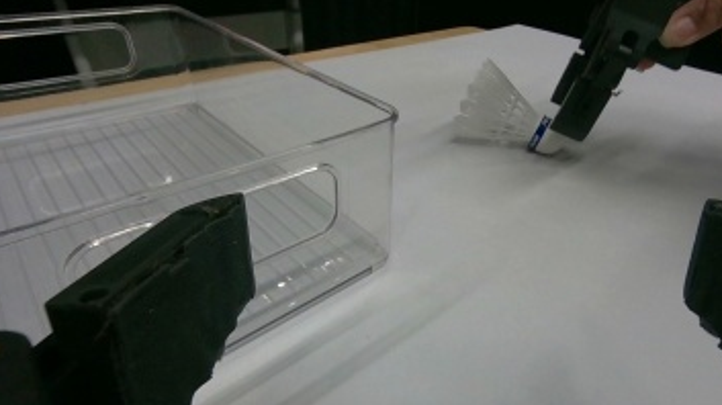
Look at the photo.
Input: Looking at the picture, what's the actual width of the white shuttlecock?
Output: Approx. 5.7 centimetres
